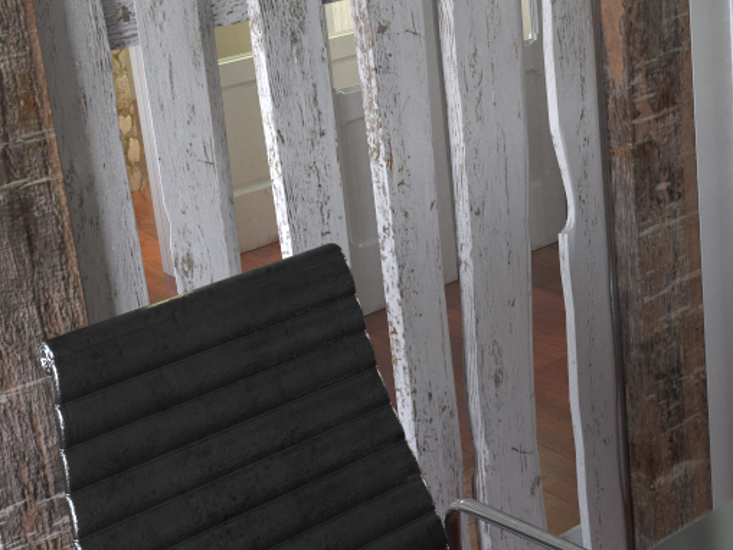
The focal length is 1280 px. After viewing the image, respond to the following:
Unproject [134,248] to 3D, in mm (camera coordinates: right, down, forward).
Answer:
(-337, -39, 1849)

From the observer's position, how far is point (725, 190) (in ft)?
8.43

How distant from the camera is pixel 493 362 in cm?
235

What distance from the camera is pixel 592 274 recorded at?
2.45m

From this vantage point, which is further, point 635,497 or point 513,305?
point 635,497

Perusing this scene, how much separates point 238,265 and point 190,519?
526mm

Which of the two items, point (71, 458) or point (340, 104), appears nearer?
point (71, 458)

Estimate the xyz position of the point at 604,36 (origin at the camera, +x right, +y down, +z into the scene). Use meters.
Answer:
(0.44, -0.44, 2.35)

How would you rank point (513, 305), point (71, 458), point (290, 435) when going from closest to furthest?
point (71, 458)
point (290, 435)
point (513, 305)

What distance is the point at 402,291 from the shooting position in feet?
7.15

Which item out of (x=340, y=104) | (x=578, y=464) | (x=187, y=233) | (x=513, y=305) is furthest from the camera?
(x=340, y=104)

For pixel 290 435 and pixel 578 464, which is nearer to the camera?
pixel 290 435

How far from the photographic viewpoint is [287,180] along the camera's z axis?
199cm

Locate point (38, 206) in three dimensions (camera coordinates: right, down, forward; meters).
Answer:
(-0.44, -0.09, 1.70)

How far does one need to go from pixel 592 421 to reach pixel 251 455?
1.11 metres

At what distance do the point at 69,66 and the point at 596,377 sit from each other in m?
1.27

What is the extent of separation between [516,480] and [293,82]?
0.93 metres

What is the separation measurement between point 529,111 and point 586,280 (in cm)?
201

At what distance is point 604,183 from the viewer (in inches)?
95.7

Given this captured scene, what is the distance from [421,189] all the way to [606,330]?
0.58 m

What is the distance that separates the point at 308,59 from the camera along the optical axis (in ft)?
6.43

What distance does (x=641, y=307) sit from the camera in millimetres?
2493

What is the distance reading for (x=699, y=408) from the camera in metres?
2.67
